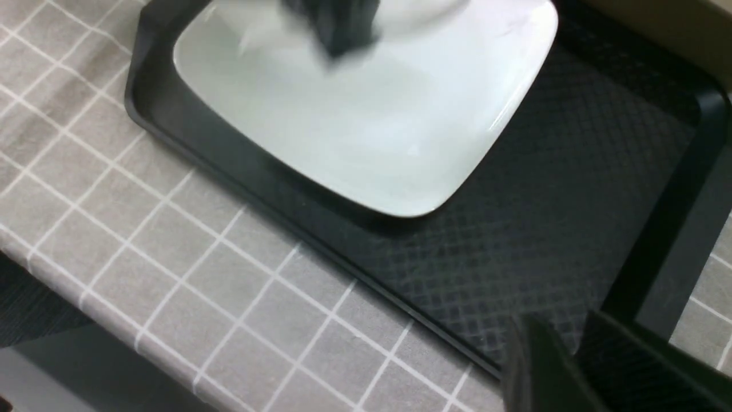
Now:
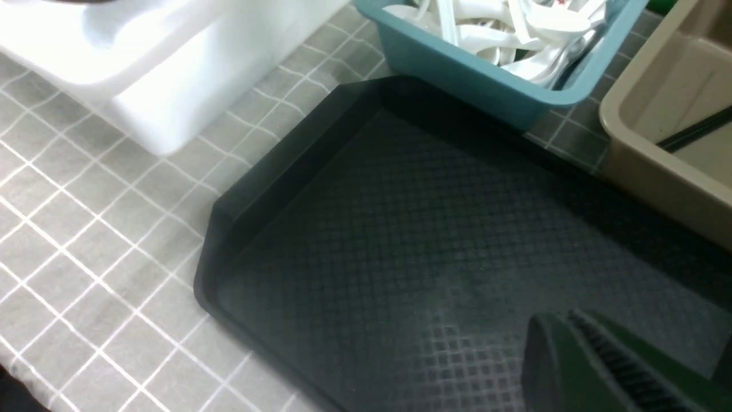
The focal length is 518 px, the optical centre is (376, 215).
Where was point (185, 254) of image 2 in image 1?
[114, 72]
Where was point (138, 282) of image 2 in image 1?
[63, 100]
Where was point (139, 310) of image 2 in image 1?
[67, 129]
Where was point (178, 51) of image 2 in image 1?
out of view
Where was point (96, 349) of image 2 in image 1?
[22, 169]
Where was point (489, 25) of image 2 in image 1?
out of view
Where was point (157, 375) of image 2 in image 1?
[91, 193]
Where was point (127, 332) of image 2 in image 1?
[56, 152]
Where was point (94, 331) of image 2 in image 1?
[17, 151]
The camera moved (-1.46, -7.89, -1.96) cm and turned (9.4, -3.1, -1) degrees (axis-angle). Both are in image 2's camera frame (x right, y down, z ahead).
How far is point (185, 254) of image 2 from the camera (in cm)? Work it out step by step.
In image 1: (114, 72)
Lens distortion: small
Without the rotation = (114, 72) rotated by (-9.4, 3.1, 1) degrees = (157, 159)
Parallax in y = 159 - 254 = -95 px
Pixels from centre = 159 - 215 = -56 px
Depth = (focal length * move down - pixels from centre * move ahead) / parallax = (518 * (-7.89) - (-56) * (-1.96)) / (-95) = (-4087.02 - 109.76) / (-95) = -4196.78 / (-95) = 44.2 cm
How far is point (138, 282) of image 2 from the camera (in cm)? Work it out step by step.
In image 1: (63, 100)
Lens distortion: small
Without the rotation = (63, 100) rotated by (-9.4, 3.1, 1) degrees = (108, 184)
Parallax in y = 184 - 282 = -98 px
Pixels from centre = 184 - 215 = -31 px
Depth = (focal length * move down - pixels from centre * move ahead) / parallax = (518 * (-7.89) - (-31) * (-1.96)) / (-98) = (-4087.02 - 60.76) / (-98) = -4147.78 / (-98) = 42.3 cm
